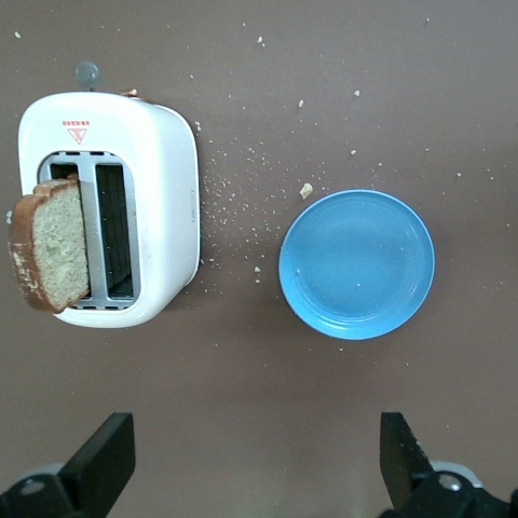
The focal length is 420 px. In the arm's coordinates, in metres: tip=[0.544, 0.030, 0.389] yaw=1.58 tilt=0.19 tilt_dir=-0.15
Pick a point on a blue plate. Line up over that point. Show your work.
Blue plate: pixel (357, 259)
Spot straight below the gripper: (286, 228)
Error right in the image ≈ 0.093 m
Error up in the image ≈ -0.041 m
Image right, in the arm's axes = (cos(yaw), sin(yaw)) = (cos(1.58), sin(1.58)) = (-0.009, 1.000)
Image up, in the arm's axes = (-sin(yaw), cos(yaw)) = (-1.000, -0.009)
Move = error right · image right + error up · image up = 0.093 · (-0.009, 1.000) + (-0.041) · (-1.000, -0.009) = (0.040, 0.093) m
New position = tip + move = (0.544, 0.030) + (0.040, 0.093) = (0.584, 0.123) m
Distance to move = √(0.040² + 0.093²) = 0.101 m
Lined up before moving (within 0.02 m)? 0.101 ≥ 0.02, so no
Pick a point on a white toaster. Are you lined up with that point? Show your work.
White toaster: pixel (128, 148)
Spot straight below the gripper: (286, 228)
Error right in the image ≈ -0.133 m
Error up in the image ≈ 0.104 m
Image right, in the arm's axes = (cos(yaw), sin(yaw)) = (cos(1.58), sin(1.58)) = (-0.009, 1.000)
Image up, in the arm's axes = (-sin(yaw), cos(yaw)) = (-1.000, -0.009)
Move = error right · image right + error up · image up = -0.133 · (-0.009, 1.000) + 0.104 · (-1.000, -0.009) = (-0.103, -0.134) m
New position = tip + move = (0.544, 0.030) + (-0.103, -0.134) = (0.441, -0.104) m
Distance to move = √((-0.103)² + (-0.134)²) = 0.169 m
Lined up (within 0.02 m)? 0.169 ≥ 0.02, so no
